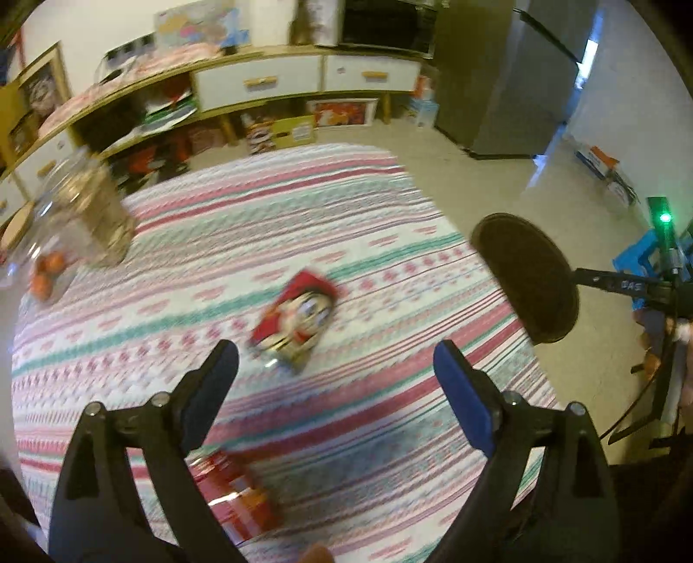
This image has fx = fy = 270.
<question>At what distance from the camera does the spot at column 212, row 218 appear?</question>
<answer>31.9 centimetres</answer>
<question>Need depth of the spot at column 189, row 210 from the camera.</question>
<answer>32.3 centimetres</answer>
<question>Now determine: the spot at column 424, row 253 or the spot at column 503, row 124, which is farther from the camera?</question>
<answer>The spot at column 503, row 124</answer>
<question>Camera distance of the spot at column 432, row 122?</question>
<answer>117.9 centimetres</answer>
<question>depth from camera for the spot at column 504, row 83</question>
<answer>71.9 centimetres</answer>
<question>distance from the spot at column 504, row 83 to the spot at column 424, row 253?</question>
<answer>104.4 centimetres</answer>
